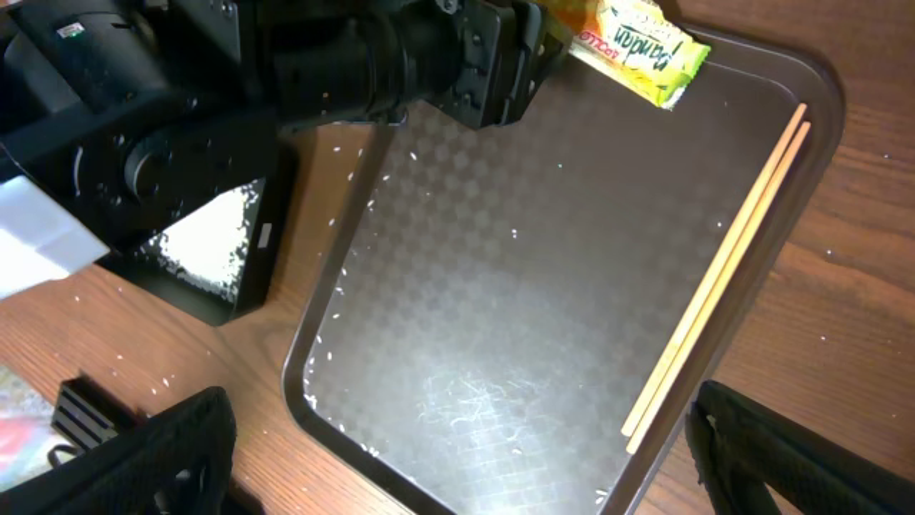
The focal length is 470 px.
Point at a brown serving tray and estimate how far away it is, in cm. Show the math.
Location: (519, 258)
Endpoints: (368, 151), (725, 347)
Size in the image = √((725 − 368)² + (347 − 151)²) = 407 px
True size ≈ 30.7 cm
Distance from the camera = focal length × true size / size in the image = 470 × 30.7 / 407 = 35.5 cm
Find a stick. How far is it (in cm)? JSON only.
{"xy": [716, 266], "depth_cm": 30.3}
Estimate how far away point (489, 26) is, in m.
0.232
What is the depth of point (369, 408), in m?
0.404
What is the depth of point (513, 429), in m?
0.356
